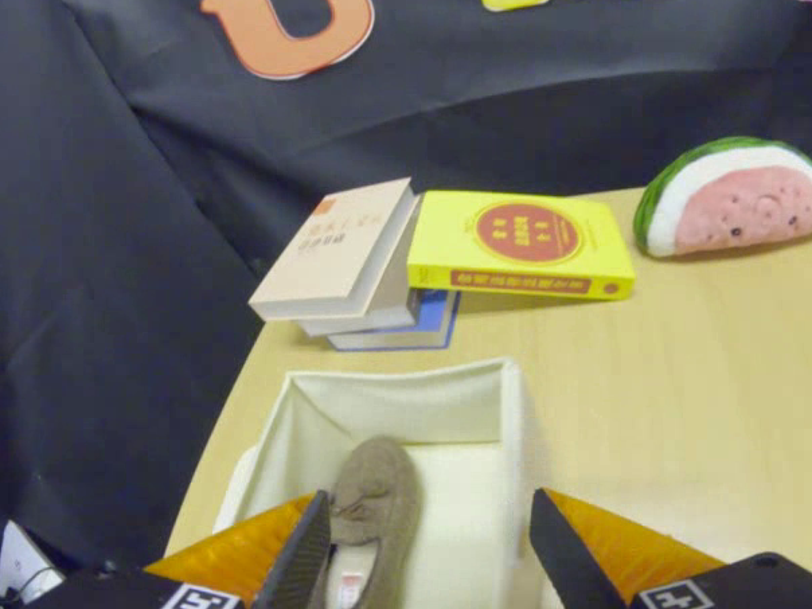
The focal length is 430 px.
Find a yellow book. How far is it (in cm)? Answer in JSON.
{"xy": [502, 244], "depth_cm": 50.7}
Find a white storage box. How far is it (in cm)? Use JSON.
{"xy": [460, 416], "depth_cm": 34.1}
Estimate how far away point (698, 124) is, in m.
0.621
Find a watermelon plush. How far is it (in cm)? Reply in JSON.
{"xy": [741, 194], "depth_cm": 41.2}
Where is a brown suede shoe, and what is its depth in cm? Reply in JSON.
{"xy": [377, 492], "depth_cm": 34.1}
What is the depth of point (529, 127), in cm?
70.6
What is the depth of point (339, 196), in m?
0.706
